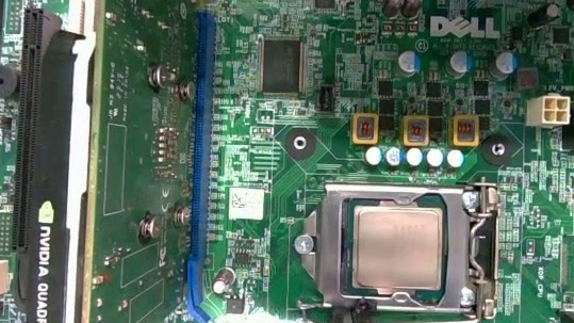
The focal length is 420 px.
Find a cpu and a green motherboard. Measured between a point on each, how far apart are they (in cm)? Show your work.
Cpu: at (398, 248), depth: about 15.5 cm
Green motherboard: at (304, 81), depth: about 16.2 cm
Offset across the image: about 7.2 cm
Depth offset = 16.2 - 15.5 = 0.7 cm
Straight-line distance = sqrt(offset across the image^2 + depth offset^2) = sqrt(7.2^2 + 0.7^2) = 7.2 cm
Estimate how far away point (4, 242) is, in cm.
16.1
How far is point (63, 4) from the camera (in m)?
0.165
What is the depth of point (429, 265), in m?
0.154
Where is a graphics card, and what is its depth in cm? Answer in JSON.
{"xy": [47, 210], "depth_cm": 9.1}
